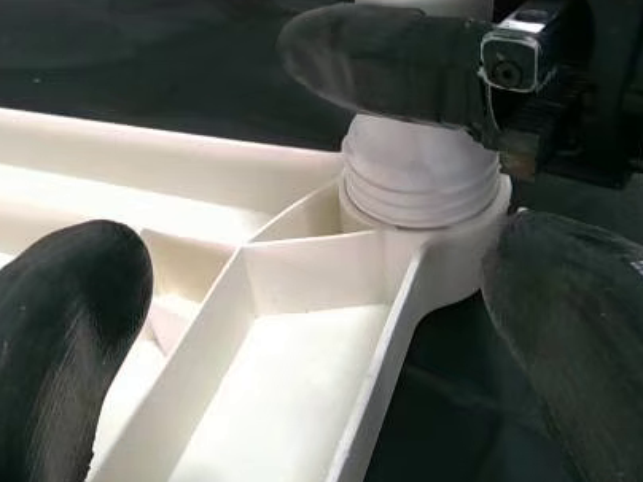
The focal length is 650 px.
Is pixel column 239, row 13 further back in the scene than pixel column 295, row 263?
yep
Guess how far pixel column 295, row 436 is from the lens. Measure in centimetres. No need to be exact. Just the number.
17
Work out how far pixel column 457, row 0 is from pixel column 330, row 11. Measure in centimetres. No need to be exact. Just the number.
3
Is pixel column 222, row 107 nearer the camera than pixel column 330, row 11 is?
nope
